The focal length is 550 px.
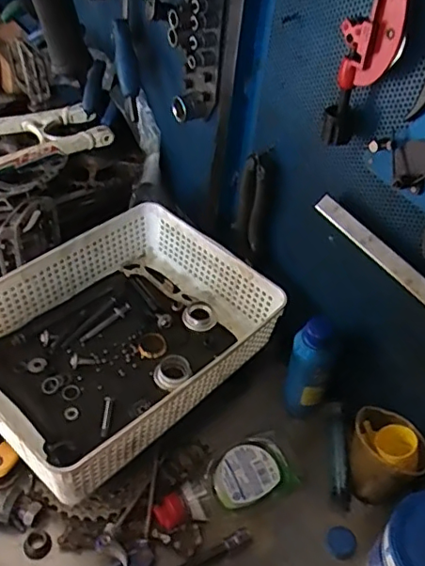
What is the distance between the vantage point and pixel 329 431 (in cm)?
66.2

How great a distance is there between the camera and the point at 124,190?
32.30 inches

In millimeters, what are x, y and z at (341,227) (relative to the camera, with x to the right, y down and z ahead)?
(122, -52, 525)

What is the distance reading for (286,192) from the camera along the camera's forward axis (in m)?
0.634

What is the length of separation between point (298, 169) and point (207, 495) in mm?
359

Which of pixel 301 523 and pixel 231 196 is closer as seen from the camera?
pixel 301 523

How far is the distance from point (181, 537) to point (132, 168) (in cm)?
51.0

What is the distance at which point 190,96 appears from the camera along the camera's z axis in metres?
0.696

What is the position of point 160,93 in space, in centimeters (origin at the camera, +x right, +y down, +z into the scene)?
(-7.7, -28.1, 82.1)

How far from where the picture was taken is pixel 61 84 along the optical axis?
88.4cm

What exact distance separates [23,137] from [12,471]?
0.501 meters

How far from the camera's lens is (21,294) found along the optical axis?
2.160 feet

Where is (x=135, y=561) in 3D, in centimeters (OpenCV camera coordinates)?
(-7.2, 26.3, 52.3)

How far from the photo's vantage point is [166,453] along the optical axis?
0.616 meters

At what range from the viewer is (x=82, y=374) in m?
0.634

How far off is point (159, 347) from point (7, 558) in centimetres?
26.6

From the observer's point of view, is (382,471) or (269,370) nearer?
(382,471)

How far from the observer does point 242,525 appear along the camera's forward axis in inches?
22.92

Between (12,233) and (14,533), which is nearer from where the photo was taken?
(14,533)

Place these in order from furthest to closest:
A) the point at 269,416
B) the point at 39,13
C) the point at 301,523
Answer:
the point at 269,416
the point at 301,523
the point at 39,13

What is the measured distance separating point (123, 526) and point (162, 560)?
0.052 metres

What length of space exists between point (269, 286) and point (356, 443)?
0.658 feet

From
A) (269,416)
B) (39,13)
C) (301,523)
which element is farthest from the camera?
(269,416)
